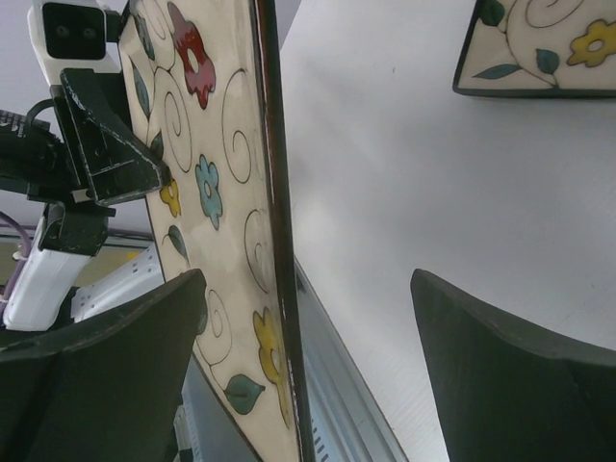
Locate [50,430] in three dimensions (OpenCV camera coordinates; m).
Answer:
(-0.045, 0.034, 0.064)

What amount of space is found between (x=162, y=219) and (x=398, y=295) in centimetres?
24.1

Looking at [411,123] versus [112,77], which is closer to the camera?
[112,77]

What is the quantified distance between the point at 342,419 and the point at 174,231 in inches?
12.05

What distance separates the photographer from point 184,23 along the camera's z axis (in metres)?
0.161

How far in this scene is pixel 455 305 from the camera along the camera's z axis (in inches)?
4.09

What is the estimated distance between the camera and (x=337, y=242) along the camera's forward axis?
0.471 m

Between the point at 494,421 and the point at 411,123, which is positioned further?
the point at 411,123

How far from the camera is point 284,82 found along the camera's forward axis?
63.1 centimetres

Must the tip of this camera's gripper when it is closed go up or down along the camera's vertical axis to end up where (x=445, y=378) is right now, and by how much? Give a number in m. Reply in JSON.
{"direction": "down", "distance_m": 0.026}

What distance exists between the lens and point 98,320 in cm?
9.3

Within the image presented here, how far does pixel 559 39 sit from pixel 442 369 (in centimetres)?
28.8

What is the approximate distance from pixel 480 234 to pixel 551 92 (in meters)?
0.118

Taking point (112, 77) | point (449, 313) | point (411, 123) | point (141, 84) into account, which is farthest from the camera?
point (411, 123)

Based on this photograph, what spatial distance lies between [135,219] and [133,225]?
1.6 cm

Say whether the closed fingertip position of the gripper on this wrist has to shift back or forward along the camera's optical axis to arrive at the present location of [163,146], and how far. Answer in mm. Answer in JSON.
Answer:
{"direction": "forward", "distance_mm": 79}

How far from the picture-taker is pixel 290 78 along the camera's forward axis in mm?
617

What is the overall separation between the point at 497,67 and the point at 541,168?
0.095m

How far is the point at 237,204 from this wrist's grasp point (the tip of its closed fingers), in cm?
4.1

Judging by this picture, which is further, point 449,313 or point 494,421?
point 449,313

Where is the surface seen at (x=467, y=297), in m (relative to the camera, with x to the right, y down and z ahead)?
(0.047, 0.018, 0.111)

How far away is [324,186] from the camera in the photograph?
505 mm

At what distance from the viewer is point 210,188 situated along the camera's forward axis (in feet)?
0.573

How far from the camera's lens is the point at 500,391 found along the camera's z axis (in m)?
0.080

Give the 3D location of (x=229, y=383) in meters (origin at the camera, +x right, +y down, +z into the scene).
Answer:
(-0.042, 0.079, 0.199)

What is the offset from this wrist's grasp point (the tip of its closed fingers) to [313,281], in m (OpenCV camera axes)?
(0.007, 0.043, 0.352)

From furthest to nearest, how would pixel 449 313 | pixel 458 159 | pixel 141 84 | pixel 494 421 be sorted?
1. pixel 458 159
2. pixel 141 84
3. pixel 449 313
4. pixel 494 421
